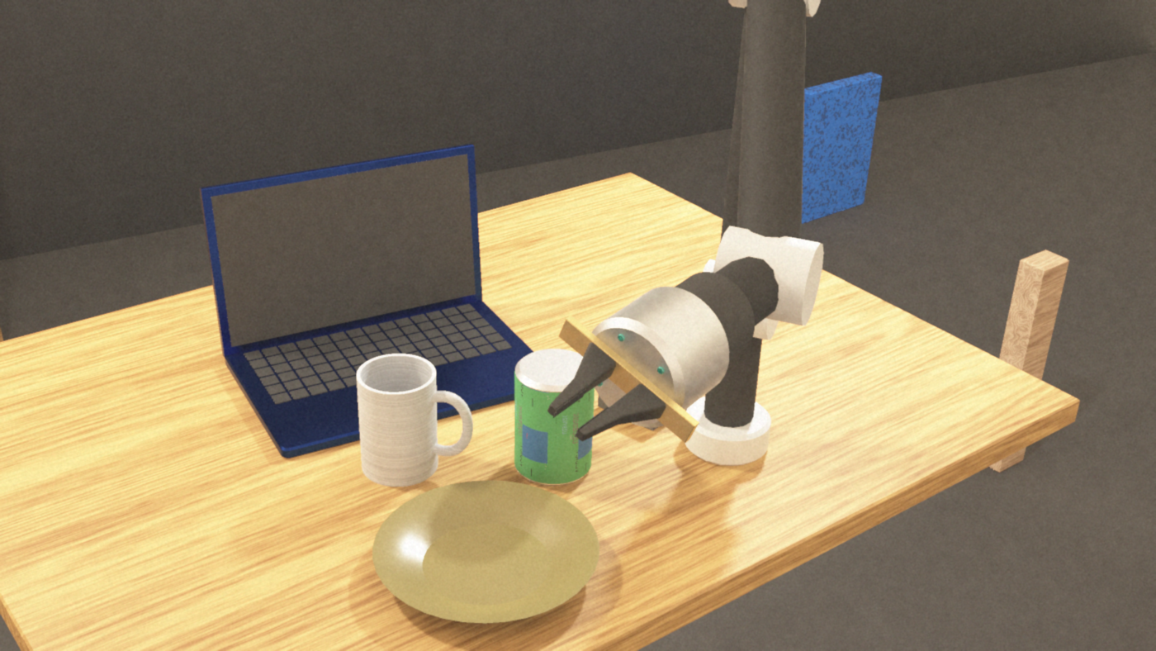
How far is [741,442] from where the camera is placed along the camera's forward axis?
1268 millimetres

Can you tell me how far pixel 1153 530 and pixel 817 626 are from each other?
0.763 metres

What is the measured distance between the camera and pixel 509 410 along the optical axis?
4.460 feet

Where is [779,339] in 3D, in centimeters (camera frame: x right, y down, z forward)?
(22.8, 1.5, 150.8)

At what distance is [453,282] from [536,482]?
352mm

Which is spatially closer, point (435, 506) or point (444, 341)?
point (435, 506)

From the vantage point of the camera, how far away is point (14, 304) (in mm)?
3242

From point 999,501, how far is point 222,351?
5.796 ft

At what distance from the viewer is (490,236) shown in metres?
1.723

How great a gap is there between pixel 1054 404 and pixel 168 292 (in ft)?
8.064

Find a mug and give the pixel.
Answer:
[403, 420]

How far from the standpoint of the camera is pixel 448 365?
1.410 meters

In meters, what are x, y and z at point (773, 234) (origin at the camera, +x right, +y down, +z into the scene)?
(0.144, -0.067, 0.982)

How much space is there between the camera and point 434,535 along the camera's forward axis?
1167 mm

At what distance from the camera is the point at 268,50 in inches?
140.12

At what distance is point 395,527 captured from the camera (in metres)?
1.155

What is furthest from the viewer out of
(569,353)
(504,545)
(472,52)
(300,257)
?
(472,52)

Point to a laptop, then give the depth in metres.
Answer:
(353, 289), 1.460 metres

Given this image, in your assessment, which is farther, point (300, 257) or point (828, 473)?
point (300, 257)
